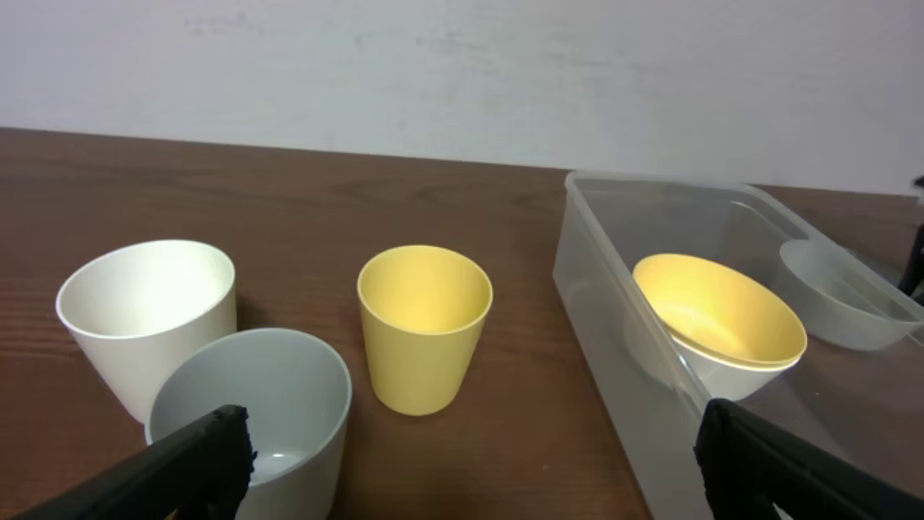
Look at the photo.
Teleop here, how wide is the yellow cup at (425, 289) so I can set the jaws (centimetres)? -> 6.2
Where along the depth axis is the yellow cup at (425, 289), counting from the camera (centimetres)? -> 30.2
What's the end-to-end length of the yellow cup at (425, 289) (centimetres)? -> 10.3
